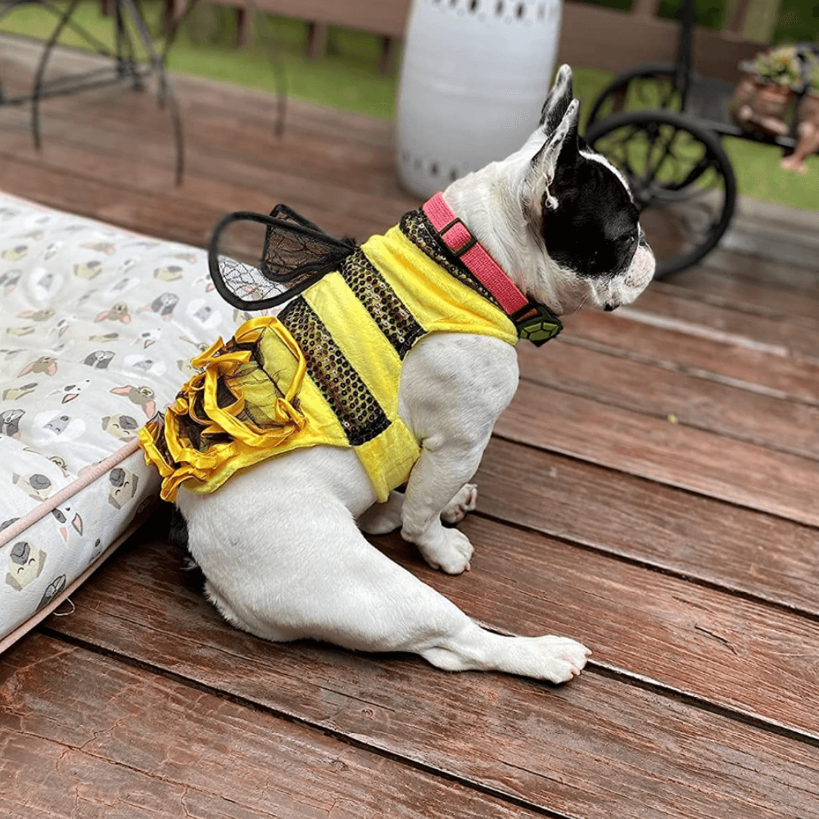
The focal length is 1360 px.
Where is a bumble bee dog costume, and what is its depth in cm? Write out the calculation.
Pixel: (340, 358)
Endpoints: (160, 469), (494, 263)
Span in pixels = sqrt((494 - 160)**2 + (469 - 263)**2) = 392 px
Physical span ~ 30.6 cm
Distance from the camera = focal length * physical span / span in pixels = 1360 * 30.6 / 392 = 106.2 cm
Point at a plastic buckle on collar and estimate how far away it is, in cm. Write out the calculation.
Pixel: (536, 323)
Endpoints: (512, 314), (558, 332)
Span in pixels = sqrt((558 - 512)**2 + (332 - 314)**2) = 49 px
Physical span ~ 4.0 cm
Distance from the camera = focal length * physical span / span in pixels = 1360 * 4.0 / 49 = 111.0 cm
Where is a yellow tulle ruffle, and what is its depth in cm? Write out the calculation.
Pixel: (226, 420)
Endpoints: (162, 497), (291, 337)
Span in pixels = sqrt((291 - 162)**2 + (497 - 337)**2) = 206 px
Physical span ~ 16.0 cm
Distance from the camera = focal length * physical span / span in pixels = 1360 * 16.0 / 206 = 105.6 cm
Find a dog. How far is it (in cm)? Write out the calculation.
Pixel: (448, 414)
Endpoints: (286, 640), (595, 154)
Span in pixels = sqrt((595 - 286)**2 + (640 - 154)**2) = 576 px
Physical span ~ 45.0 cm
Distance from the camera = focal length * physical span / span in pixels = 1360 * 45.0 / 576 = 106.2 cm
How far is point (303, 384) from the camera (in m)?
1.060
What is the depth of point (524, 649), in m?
1.101
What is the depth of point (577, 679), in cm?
111.7
